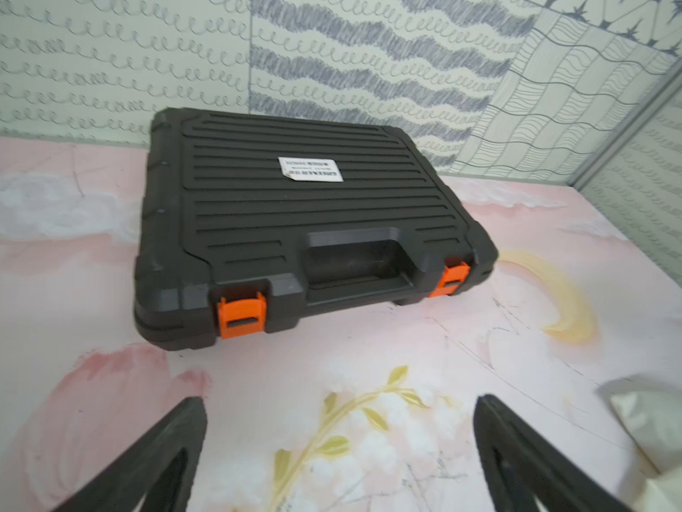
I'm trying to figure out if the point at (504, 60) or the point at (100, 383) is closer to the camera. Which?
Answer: the point at (100, 383)
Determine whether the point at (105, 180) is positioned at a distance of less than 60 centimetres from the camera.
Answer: yes
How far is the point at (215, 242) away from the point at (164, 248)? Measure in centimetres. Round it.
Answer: 4 centimetres
